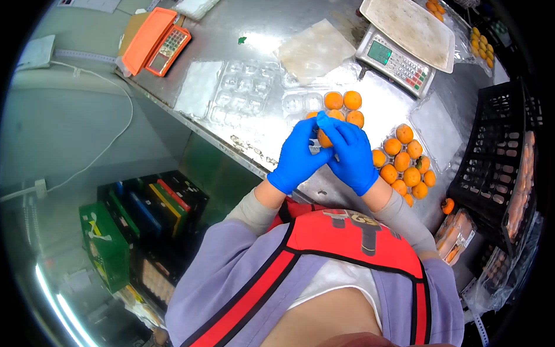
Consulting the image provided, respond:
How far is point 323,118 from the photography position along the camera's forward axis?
28.9 cm

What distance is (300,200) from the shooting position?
1.606ft

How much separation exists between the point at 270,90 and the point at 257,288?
0.469 metres

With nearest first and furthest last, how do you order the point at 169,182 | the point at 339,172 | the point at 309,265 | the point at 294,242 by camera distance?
the point at 309,265, the point at 294,242, the point at 339,172, the point at 169,182

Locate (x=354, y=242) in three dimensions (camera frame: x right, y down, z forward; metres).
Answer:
(0.108, 0.096, 0.223)

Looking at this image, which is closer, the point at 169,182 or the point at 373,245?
the point at 373,245

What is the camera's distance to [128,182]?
97.6 centimetres

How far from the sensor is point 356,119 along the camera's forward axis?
0.405 metres

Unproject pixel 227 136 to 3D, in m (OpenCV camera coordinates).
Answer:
(-0.152, -0.112, 0.528)

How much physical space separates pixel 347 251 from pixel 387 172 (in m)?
0.299

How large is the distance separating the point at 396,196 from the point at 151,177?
153.1 centimetres

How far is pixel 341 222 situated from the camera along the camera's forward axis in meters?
0.274

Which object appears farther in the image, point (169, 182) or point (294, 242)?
point (169, 182)

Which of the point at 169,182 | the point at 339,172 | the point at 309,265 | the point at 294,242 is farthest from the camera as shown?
the point at 169,182

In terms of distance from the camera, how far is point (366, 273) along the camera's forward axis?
0.189m

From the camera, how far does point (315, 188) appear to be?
1.639 feet

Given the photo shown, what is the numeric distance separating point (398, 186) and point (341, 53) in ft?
1.283

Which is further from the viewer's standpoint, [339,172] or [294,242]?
[339,172]

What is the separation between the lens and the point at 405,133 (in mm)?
381

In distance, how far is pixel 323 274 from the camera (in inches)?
7.77

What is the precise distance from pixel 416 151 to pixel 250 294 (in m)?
0.490

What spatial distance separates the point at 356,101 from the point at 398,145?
162 mm

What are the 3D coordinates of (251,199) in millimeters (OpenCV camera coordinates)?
(-49, 49, 345)
